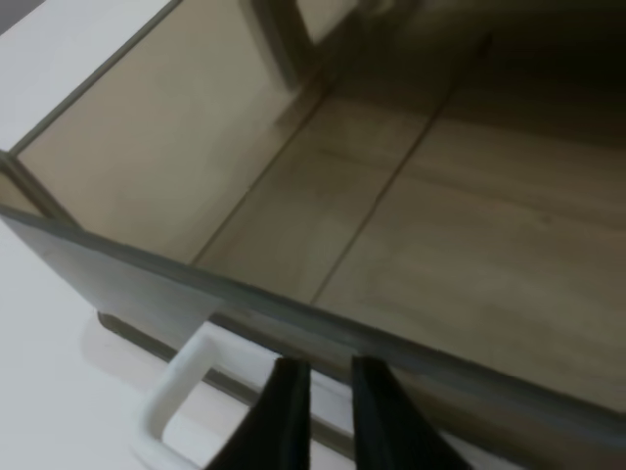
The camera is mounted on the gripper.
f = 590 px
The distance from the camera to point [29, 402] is twenty-five centimetres.
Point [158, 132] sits twenty-six centimetres from the camera.
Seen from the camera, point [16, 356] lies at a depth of twenty-seven centimetres.
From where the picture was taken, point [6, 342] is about twenty-eight centimetres away.
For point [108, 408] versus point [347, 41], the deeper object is point [347, 41].
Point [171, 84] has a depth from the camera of twenty-six centimetres.
